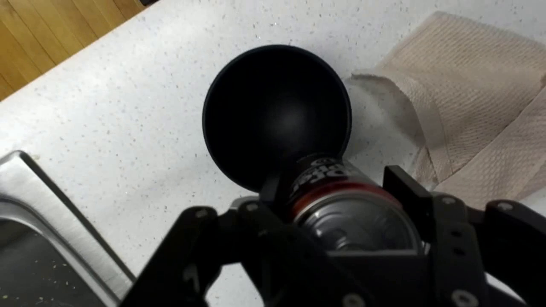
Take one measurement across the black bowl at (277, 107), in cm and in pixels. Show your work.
Actual size: about 12.1 cm
Opposite edges: (205, 141), (342, 82)
Size in pixels = sqrt((342 - 205)^2 + (141 - 82)^2) = 149 px
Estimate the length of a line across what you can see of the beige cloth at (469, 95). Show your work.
Actual size: about 20.8 cm
Opposite edges: (424, 22), (530, 193)
Size in pixels = sqrt((530 - 424)^2 + (193 - 22)^2) = 201 px
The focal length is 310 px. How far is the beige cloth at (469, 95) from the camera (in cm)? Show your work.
Depth = focal length * actual size / size in pixels = 310 * 20.8 / 201 = 32.1 cm
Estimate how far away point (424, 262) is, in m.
0.10
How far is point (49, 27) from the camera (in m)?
1.12
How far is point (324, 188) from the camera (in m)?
0.14
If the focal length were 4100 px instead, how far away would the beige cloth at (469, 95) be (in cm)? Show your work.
Depth = focal length * actual size / size in pixels = 4100 * 20.8 / 201 = 424.3 cm
